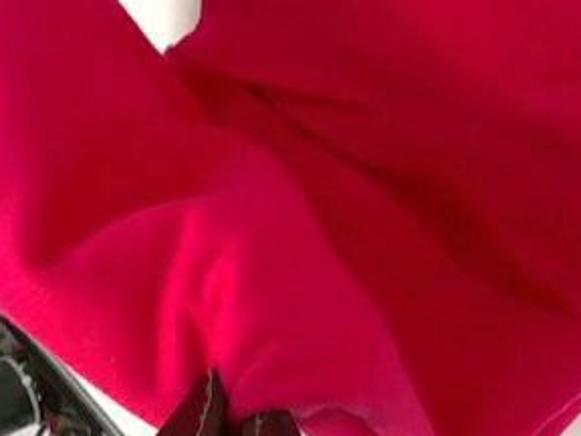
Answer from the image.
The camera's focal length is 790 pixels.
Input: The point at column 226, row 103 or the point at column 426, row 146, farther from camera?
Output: The point at column 226, row 103.
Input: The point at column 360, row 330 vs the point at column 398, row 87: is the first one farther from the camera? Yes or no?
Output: No.
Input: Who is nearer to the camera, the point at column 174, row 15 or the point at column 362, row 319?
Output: The point at column 362, row 319.
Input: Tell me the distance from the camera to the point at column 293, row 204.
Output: 174 mm.
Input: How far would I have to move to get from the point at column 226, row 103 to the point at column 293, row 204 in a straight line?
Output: 144 mm.
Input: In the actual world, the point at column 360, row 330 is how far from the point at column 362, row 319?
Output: 3 mm.
